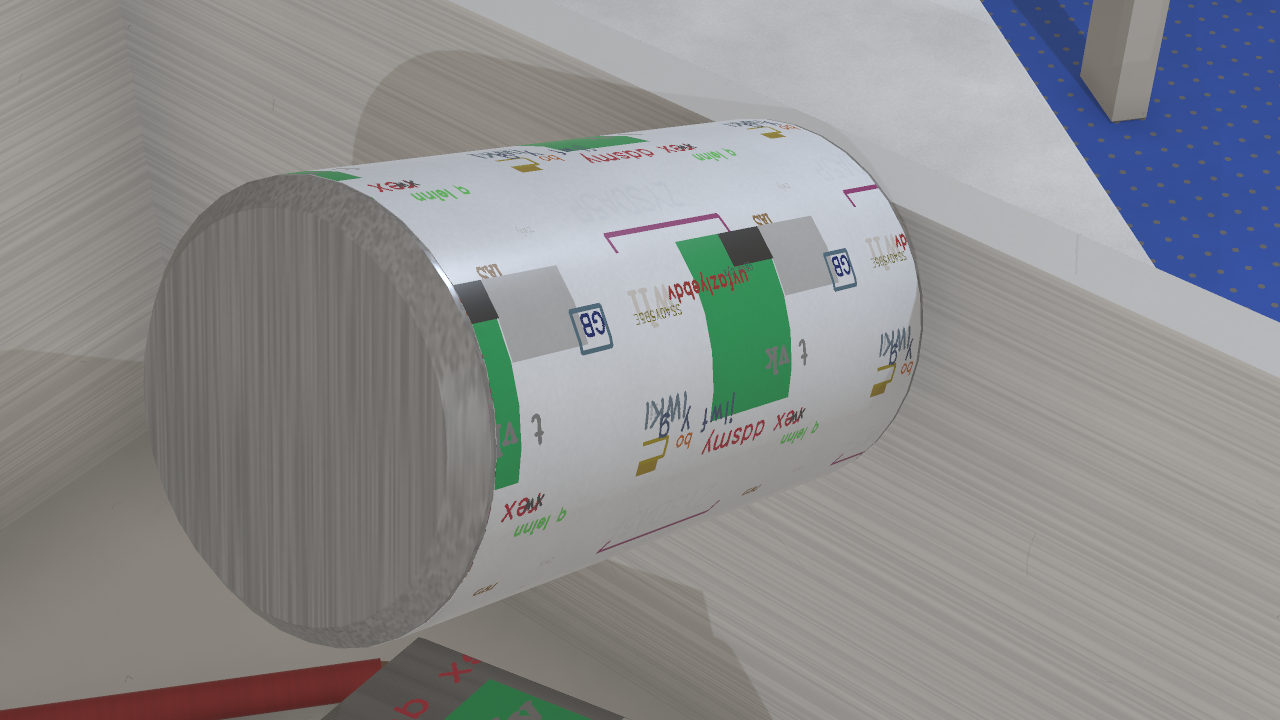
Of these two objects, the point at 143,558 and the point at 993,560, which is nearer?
the point at 993,560

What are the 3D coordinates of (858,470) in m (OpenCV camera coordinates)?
(0.042, 0.021, 0.410)

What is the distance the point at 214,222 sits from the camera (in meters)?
0.290

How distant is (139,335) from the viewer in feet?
1.796

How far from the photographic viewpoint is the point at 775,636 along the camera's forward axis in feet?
1.494

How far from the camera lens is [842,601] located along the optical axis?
1.424 feet

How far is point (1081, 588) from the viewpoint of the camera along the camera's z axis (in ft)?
1.269

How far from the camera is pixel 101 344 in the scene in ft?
1.763

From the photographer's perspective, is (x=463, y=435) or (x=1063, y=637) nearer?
(x=463, y=435)

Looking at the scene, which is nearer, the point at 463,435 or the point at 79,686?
the point at 463,435

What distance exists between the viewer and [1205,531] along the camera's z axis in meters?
0.360

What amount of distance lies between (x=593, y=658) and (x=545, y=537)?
0.222 meters

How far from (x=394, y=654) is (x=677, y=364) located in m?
0.225

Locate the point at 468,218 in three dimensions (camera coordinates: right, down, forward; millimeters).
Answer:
(-23, -19, 285)

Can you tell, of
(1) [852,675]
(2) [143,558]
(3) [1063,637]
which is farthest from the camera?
(2) [143,558]

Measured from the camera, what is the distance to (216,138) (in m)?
0.496

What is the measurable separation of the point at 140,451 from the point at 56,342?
0.048 metres

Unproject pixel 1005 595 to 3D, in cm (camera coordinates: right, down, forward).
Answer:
(6.9, 4.5, 40.1)

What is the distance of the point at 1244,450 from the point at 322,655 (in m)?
0.244

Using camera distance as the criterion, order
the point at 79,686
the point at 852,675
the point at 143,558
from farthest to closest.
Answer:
the point at 143,558, the point at 79,686, the point at 852,675

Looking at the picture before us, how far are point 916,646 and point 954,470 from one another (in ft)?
0.165

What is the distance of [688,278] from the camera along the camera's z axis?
310 millimetres

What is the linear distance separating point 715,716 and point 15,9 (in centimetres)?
22.4
